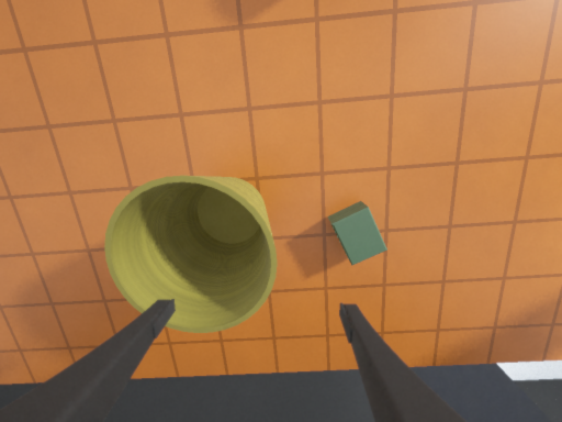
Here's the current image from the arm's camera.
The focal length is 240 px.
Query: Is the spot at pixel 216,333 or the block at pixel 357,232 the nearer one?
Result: the block at pixel 357,232
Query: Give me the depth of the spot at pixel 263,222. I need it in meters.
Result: 0.117 m
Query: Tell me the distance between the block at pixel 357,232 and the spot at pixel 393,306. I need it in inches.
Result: 3.9 in
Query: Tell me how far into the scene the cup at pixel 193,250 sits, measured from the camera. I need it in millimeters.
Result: 187 mm
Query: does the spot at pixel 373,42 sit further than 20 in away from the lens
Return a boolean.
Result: false
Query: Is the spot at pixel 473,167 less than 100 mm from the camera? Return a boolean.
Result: false
